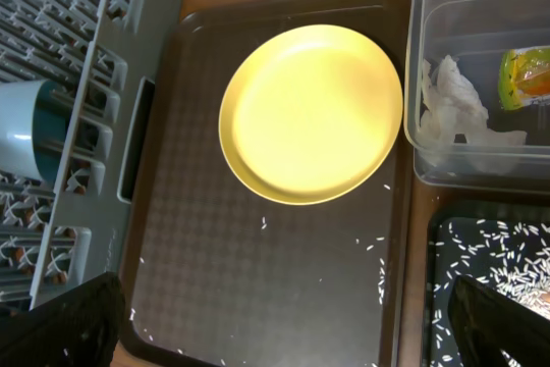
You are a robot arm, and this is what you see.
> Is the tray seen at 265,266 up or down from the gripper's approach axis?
down
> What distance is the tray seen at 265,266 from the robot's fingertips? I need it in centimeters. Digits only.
23.6
